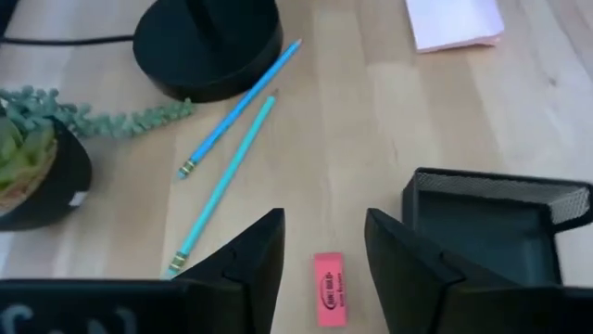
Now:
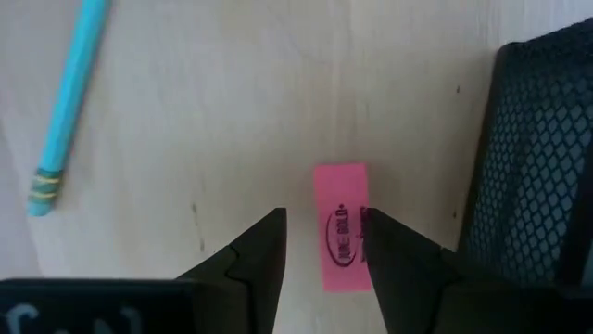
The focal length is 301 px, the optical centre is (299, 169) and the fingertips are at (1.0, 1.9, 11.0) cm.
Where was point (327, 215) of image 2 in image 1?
[321, 279]
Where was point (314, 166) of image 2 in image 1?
[313, 254]
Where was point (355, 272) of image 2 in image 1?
[338, 313]
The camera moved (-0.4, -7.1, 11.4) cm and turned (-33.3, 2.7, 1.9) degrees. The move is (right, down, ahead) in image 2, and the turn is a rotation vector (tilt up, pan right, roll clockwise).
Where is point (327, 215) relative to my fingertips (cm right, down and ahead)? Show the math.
Same point in image 1: (321, 279)
Lens distortion: small
With the camera's turn undone = (321, 279) rotated by (33.3, -2.7, -1.9) degrees = (306, 98)
Parallax in y = 98 - 215 = -117 px
Pixels from centre = 98 - 169 = -71 px
Depth = (focal length · move down - pixels from centre · move ahead) / parallax = (301 · (-7.1) - (-71) · 11.4) / (-117) = (-2137.1 - (-809.4)) / (-117) = -1327.7 / (-117) = 11.3 cm
Right of the camera = (x - centre x) · depth / focal length = (327 - 299) · 11.3 / 301 = 1.1 cm
Down from the camera = (y - centre y) · depth / focal length = (215 - 169) · 11.3 / 301 = 1.7 cm
From the fingertips = (right, down, depth) - fingertips = (1.1, 1.7, 11.3) - (1.0, 1.9, 11.0) = (0.1, -0.2, 0.3) cm
Between the fingers? yes
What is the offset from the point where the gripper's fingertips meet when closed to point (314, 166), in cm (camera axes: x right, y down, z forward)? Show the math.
Same point in image 1: (313, 254)
Lens distortion: small
With the camera's turn undone = (313, 254) rotated by (33.3, -2.7, -1.9) degrees = (298, 74)
Parallax in y = 74 - 166 = -92 px
Pixels from centre = 74 - 169 = -95 px
Depth = (focal length · move down - pixels from centre · move ahead) / parallax = (301 · (-7.1) - (-95) · 11.4) / (-92) = (-2137.1 - (-1083)) / (-92) = -1054.1 / (-92) = 11.5 cm
Right of the camera = (x - centre x) · depth / focal length = (314 - 299) · 11.5 / 301 = 0.6 cm
Down from the camera = (y - centre y) · depth / focal length = (166 - 169) · 11.5 / 301 = -0.1 cm
From the fingertips = (right, down, depth) - fingertips = (0.6, -0.1, 11.5) - (1.0, 1.9, 11.0) = (-0.4, -2.0, 0.5) cm
Between the fingers? maybe
